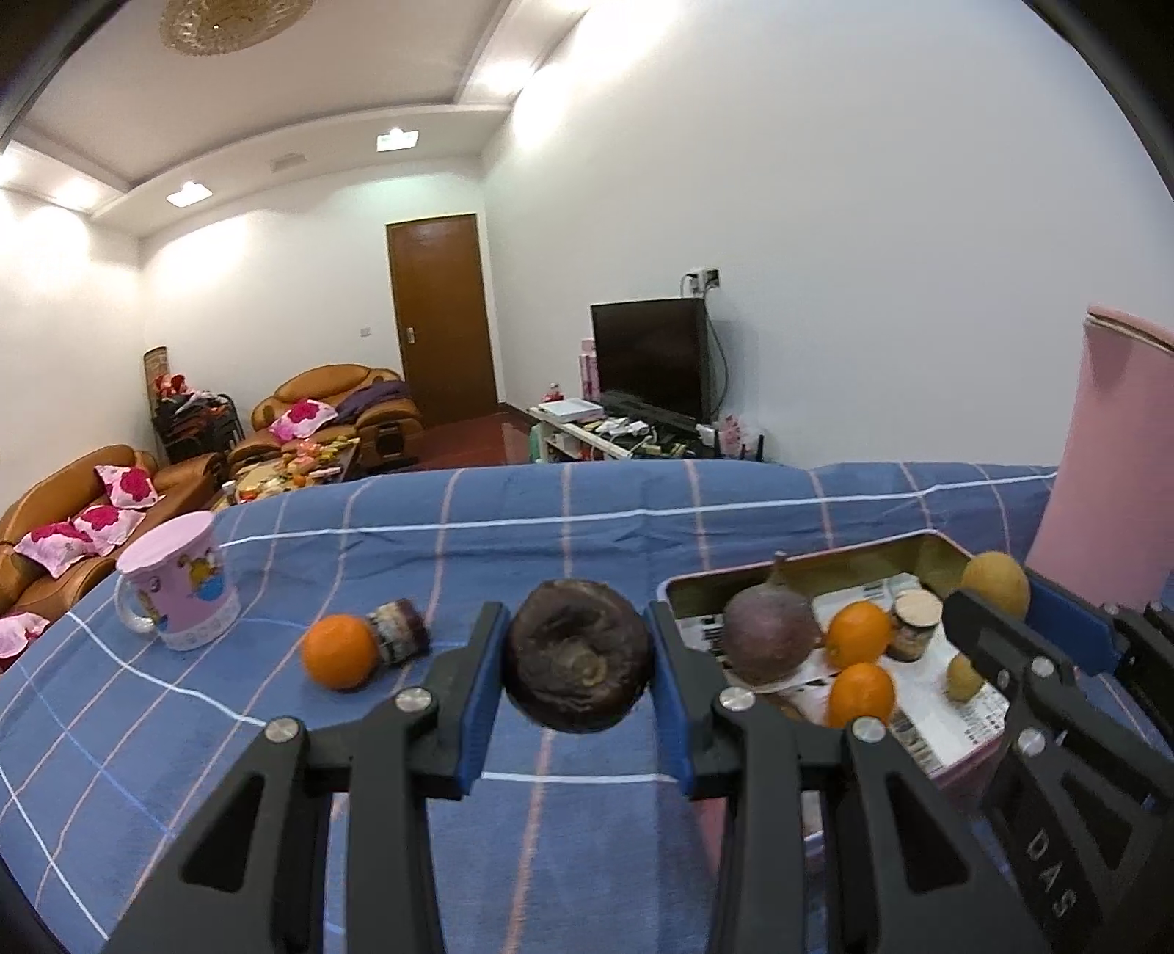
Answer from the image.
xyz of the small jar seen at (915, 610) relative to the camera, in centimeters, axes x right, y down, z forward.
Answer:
[18.5, 5.9, 18.7]
